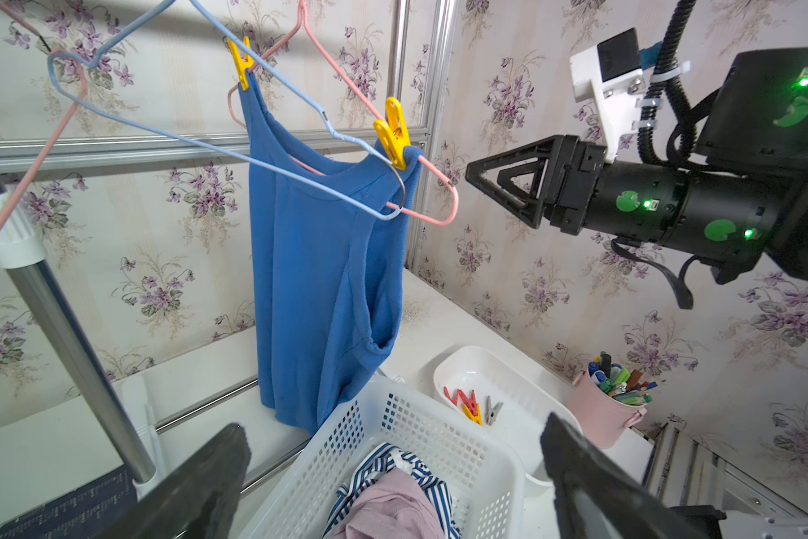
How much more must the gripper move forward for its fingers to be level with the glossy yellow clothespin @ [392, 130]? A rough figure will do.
roughly 0.18 metres

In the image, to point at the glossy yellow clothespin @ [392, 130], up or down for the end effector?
up

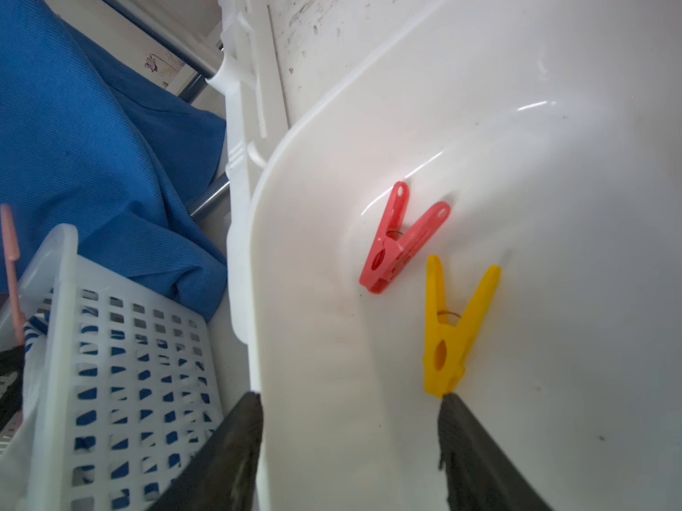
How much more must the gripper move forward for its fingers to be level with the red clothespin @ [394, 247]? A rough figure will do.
roughly 0.07 metres

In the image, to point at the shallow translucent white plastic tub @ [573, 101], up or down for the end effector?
up

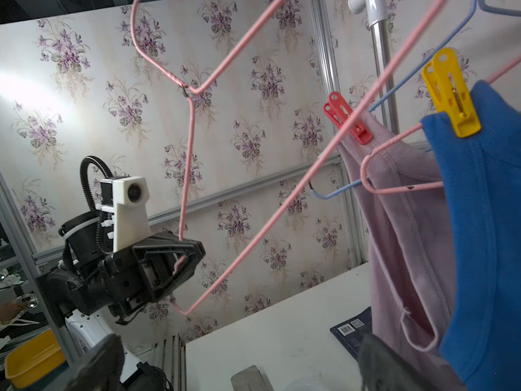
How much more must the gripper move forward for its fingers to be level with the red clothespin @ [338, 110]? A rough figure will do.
roughly 0.18 metres

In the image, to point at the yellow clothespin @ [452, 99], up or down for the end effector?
up

